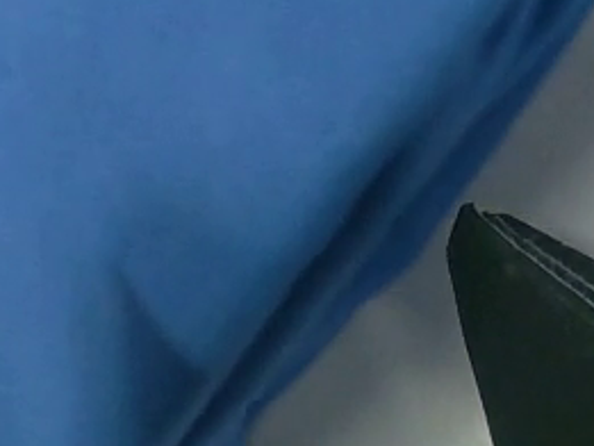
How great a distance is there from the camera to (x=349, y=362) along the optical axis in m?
0.210

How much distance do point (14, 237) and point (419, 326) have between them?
9.2cm

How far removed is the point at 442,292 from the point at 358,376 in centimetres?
2.8

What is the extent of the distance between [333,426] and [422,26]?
4.19 inches

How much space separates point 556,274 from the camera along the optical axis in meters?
0.114

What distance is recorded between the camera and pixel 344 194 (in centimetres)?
14.9

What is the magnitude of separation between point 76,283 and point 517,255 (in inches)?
3.89

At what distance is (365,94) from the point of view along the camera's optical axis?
144mm

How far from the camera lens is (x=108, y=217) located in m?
0.182

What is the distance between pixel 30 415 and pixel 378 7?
0.116 meters

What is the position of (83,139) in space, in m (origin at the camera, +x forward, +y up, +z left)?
(0.188, 0.018, 0.046)

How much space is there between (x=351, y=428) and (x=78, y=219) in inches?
3.01

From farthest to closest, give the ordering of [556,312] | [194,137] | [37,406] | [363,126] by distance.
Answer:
[37,406] → [194,137] → [363,126] → [556,312]

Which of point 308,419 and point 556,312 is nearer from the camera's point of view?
point 556,312

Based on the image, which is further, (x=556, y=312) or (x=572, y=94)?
(x=572, y=94)

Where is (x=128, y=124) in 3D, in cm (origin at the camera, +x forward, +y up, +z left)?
(17.9, 2.0, 3.4)

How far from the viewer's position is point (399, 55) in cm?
14.0

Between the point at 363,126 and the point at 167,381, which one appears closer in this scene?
the point at 363,126

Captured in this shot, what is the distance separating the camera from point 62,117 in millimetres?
192

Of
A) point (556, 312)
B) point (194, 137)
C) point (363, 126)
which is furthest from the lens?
point (194, 137)

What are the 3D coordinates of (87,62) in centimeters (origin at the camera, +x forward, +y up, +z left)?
(18.8, 3.4, 4.5)

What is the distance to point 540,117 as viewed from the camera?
0.182 m

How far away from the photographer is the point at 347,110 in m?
0.146
